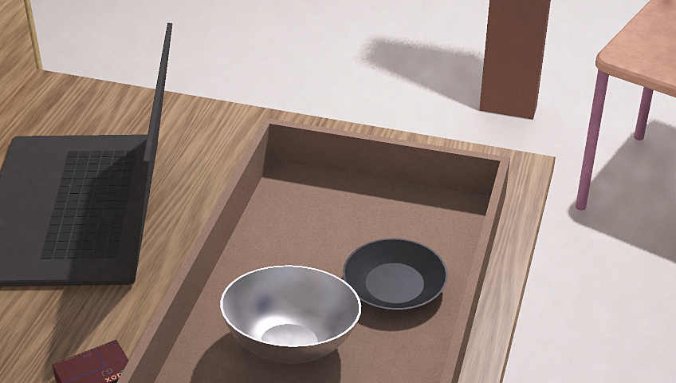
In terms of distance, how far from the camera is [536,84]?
3338mm

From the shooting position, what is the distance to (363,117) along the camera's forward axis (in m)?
3.424

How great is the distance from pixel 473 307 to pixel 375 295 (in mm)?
149

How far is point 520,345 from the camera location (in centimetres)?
271.4

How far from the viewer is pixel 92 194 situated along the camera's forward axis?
1.841 metres

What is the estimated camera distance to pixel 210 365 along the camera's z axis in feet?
5.152

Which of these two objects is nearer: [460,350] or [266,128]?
[460,350]

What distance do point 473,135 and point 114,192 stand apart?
1693 millimetres

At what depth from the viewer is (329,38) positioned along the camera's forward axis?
12.360ft

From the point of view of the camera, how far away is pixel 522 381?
2.628m

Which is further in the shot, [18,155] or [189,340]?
[18,155]

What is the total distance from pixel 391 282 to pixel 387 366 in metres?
0.160

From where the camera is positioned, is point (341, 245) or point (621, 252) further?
point (621, 252)

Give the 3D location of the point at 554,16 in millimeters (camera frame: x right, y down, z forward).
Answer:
(717, -580, 3879)

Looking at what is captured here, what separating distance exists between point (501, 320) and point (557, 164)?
1.671m

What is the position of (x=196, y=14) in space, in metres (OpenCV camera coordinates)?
(-0.469, -0.586, 3.884)

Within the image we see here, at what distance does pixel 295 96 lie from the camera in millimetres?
3511
